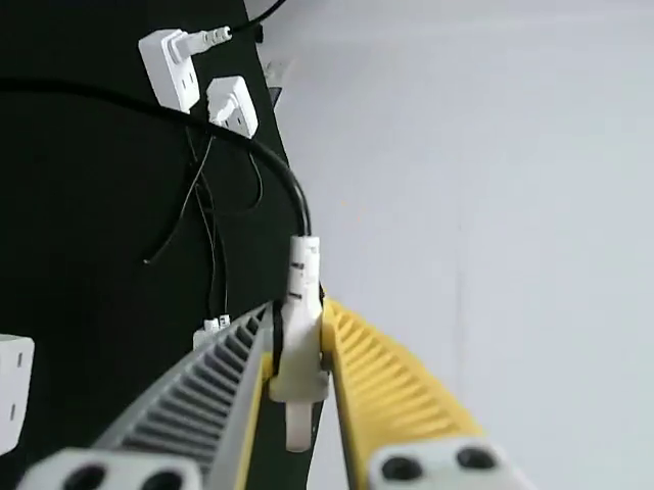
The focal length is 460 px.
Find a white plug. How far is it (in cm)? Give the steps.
Position in the image: (16, 349)
Opposite edges: (17, 337), (17, 444)
Apparent size = 444 - 337 = 107 px
True size: about 4.7 cm
Depth = focal length * true size / apparent size = 460 * 4.7 / 107 = 20.2 cm
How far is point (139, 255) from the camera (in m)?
0.298
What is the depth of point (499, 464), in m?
0.074
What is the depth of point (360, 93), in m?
1.055
